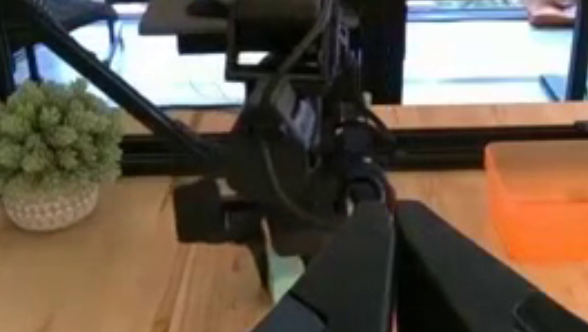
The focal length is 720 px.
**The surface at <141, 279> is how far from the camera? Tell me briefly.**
Estimated at 69.0 cm.

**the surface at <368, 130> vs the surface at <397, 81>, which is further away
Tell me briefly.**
the surface at <397, 81>

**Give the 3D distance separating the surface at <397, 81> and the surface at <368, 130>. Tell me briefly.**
About 36.0 cm.

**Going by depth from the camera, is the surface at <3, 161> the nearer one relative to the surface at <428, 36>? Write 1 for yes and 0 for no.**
1

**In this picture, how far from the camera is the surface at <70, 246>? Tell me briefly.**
About 74.1 cm.

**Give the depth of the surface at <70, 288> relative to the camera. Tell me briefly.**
I'd say 68.0 cm.

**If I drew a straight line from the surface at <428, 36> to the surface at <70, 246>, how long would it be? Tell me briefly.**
I'd say 289.7 cm.

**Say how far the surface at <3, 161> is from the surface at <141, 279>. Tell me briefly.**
That's roughly 17.0 cm.

